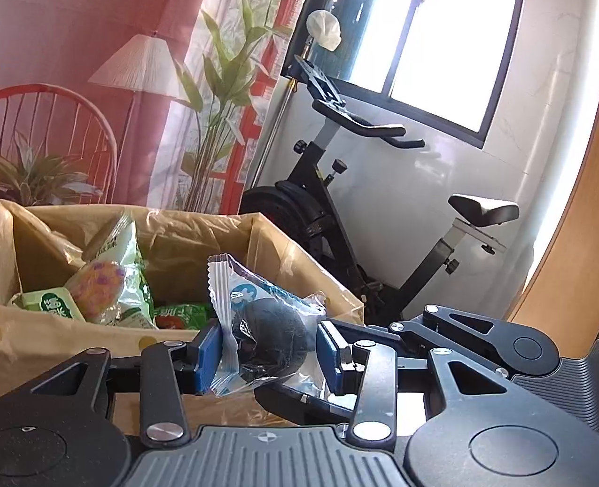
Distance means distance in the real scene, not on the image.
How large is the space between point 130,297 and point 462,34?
1645 mm

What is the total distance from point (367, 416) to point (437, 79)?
1622 millimetres

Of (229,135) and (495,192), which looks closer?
(229,135)

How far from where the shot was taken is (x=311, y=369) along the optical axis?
0.467ft

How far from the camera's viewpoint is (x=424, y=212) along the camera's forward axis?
4.349ft

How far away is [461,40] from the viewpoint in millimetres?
1256

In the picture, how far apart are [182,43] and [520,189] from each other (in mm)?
1213

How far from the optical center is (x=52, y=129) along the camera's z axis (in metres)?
0.493

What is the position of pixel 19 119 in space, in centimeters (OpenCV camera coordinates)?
(-46.5, -21.3, 42.6)

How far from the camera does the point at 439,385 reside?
0.255 ft

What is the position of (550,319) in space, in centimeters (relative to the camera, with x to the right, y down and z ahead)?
(60.4, 17.6, 66.7)

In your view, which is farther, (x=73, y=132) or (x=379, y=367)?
(x=73, y=132)

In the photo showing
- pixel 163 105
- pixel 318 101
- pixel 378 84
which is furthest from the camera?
pixel 378 84

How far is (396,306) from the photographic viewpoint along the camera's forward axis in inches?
46.04

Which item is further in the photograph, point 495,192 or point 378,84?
point 378,84

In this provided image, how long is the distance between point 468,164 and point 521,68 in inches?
19.37

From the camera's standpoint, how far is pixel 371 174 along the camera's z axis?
1.446 metres

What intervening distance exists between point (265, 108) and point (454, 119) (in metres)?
0.851

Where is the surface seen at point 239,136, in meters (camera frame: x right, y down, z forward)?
(-0.171, -0.312, 0.984)

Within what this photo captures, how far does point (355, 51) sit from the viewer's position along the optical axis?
1547 mm

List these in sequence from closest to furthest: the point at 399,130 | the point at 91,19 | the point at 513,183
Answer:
the point at 91,19 < the point at 399,130 < the point at 513,183

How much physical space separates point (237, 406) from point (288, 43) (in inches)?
39.73

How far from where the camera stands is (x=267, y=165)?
65.42 inches
